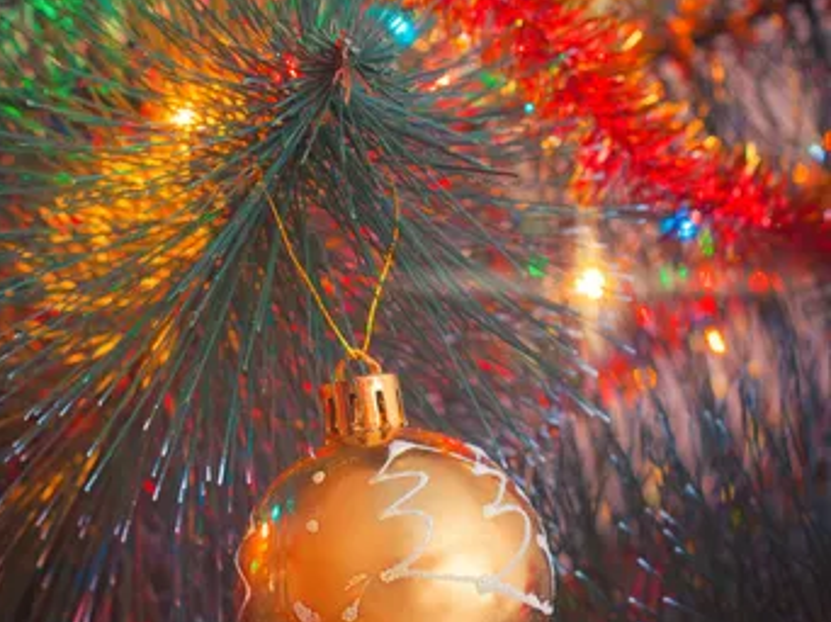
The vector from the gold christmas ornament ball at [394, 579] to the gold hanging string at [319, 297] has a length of 61 millimetres.
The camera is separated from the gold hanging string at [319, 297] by 455 millimetres.
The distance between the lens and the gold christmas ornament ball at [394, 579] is 426 millimetres.
